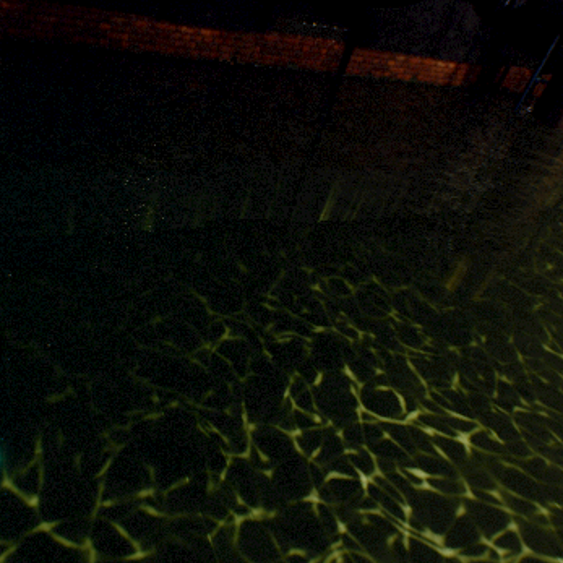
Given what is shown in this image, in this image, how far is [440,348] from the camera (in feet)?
33.9

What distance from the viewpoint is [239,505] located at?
6.72 metres

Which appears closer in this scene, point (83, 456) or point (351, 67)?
point (83, 456)

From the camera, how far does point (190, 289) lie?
8.71 m

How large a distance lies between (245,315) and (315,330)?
1283 millimetres

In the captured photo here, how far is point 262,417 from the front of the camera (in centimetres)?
792

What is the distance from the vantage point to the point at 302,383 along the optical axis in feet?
28.1

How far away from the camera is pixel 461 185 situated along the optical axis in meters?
12.6

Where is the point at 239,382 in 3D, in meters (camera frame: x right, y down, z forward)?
(-0.70, 1.47, 8.11)

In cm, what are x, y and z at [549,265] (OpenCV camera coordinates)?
(653, -52, 1388)

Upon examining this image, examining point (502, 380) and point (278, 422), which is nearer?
point (278, 422)

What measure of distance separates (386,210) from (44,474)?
8.30 m

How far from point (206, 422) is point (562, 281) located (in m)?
10.1

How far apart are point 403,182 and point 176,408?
6.73 meters

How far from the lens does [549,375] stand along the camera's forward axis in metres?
11.0

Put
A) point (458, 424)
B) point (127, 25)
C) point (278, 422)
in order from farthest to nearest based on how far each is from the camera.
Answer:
point (458, 424) > point (278, 422) > point (127, 25)

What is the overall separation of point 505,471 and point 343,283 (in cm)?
389

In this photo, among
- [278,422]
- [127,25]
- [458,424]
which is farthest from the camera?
[458,424]

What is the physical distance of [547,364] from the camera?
37.0ft

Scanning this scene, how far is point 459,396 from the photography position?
9.47 metres

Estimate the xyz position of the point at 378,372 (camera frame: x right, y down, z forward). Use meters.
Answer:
(1.58, 1.47, 9.38)

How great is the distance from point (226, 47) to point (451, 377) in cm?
675
